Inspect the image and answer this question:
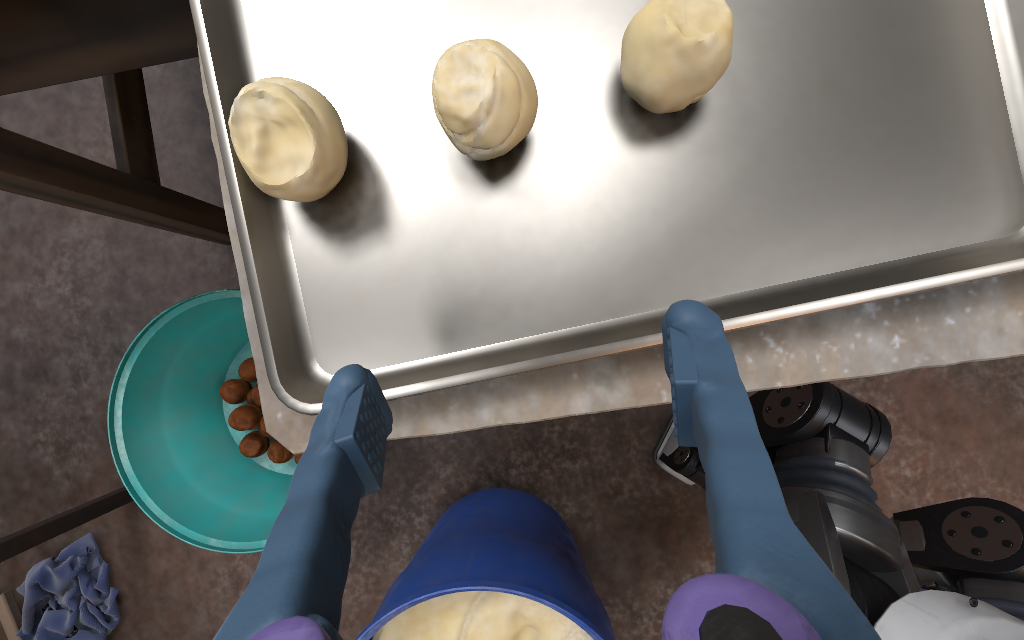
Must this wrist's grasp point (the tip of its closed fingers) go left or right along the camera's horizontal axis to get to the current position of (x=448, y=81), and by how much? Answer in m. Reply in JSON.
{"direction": "left", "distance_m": 0.029}

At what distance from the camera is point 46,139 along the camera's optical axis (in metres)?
0.952

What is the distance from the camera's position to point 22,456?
0.958 metres

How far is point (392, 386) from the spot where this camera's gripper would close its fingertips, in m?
0.073

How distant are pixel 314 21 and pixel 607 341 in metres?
0.220

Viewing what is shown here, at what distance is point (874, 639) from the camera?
0.143 ft

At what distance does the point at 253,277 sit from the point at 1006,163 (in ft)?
1.199

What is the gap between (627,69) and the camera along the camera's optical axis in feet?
0.545

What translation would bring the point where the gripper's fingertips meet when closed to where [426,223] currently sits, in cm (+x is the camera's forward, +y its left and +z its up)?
(5.5, 4.5, 6.6)

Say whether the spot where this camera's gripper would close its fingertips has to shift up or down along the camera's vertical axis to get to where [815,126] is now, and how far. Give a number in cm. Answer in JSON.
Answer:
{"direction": "up", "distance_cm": 11.2}

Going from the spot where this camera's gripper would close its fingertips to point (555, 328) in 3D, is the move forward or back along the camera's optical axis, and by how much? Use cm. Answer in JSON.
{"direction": "forward", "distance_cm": 5.3}

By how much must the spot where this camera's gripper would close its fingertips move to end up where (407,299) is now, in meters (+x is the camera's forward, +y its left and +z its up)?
(0.056, 0.055, 0.027)

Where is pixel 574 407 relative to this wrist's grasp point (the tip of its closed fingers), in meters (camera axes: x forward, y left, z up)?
(0.054, -0.030, -0.028)

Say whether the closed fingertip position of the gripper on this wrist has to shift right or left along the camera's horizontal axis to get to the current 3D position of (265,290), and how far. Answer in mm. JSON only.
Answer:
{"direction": "left", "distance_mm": 120}

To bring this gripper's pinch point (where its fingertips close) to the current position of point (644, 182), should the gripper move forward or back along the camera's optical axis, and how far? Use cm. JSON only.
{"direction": "forward", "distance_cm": 5.1}

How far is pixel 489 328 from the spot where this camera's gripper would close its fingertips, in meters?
0.057

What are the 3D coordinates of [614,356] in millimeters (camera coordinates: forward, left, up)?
(188, -52, -18)

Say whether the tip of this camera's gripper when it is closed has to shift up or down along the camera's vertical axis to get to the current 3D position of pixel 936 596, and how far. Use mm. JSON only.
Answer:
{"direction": "down", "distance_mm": 248}

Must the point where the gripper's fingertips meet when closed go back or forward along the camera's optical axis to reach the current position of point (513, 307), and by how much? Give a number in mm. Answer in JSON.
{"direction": "forward", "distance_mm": 54}

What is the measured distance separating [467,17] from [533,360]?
0.176m
